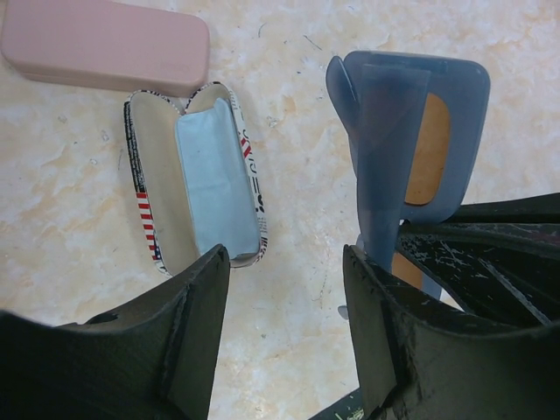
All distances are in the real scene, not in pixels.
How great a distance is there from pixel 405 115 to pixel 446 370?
6.7cm

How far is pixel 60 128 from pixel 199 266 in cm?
26.3

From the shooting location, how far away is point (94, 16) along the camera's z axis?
0.945ft

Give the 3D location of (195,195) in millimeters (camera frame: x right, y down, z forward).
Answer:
(-78, -13, 302)

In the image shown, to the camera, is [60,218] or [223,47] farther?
[223,47]

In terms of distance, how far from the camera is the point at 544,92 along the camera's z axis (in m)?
0.412

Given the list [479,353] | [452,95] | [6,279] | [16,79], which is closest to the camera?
[479,353]

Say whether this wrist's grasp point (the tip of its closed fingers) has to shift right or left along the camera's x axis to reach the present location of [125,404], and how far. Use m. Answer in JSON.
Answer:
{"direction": "left", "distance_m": 0.030}

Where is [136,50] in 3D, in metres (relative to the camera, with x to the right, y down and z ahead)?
(-0.128, -0.138, 0.291)

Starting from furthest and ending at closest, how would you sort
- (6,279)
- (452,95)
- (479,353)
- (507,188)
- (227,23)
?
(507,188) → (227,23) → (6,279) → (452,95) → (479,353)

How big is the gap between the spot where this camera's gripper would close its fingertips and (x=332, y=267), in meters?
0.190

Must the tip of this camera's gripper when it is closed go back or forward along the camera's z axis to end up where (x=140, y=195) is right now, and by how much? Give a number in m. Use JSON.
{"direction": "forward", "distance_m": 0.107}

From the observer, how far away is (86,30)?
28.5cm

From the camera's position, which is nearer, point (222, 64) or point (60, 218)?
point (60, 218)

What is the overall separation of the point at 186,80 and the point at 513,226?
0.901 feet

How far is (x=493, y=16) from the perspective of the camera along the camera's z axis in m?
0.413

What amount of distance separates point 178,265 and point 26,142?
0.173 m

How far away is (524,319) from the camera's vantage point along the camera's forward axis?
11.3cm

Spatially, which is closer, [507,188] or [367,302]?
[367,302]

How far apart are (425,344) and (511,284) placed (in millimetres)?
70

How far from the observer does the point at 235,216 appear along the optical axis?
0.974 feet

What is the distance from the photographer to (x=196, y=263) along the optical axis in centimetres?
12.3

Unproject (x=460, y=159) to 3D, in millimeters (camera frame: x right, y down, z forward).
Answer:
(54, -16, 105)

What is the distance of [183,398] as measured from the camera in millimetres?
87

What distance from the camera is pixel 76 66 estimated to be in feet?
0.922

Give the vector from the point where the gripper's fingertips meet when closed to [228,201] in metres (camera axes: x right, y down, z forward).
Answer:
(-0.050, -0.027, 0.154)

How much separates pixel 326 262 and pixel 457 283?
8.00 inches
